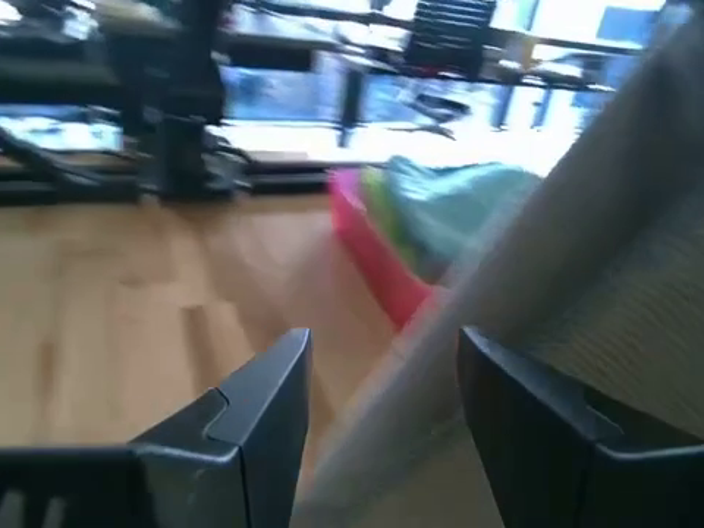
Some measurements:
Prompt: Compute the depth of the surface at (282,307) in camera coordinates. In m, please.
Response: Close to 0.432 m.

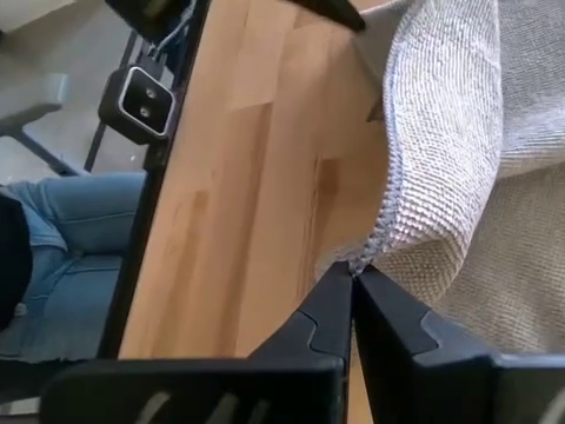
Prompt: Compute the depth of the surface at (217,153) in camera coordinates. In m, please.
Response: Close to 0.286 m.

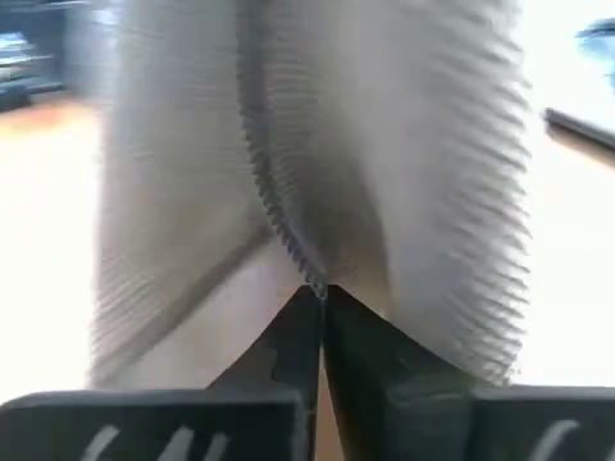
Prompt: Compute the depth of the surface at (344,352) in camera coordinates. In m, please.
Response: Close to 0.082 m.

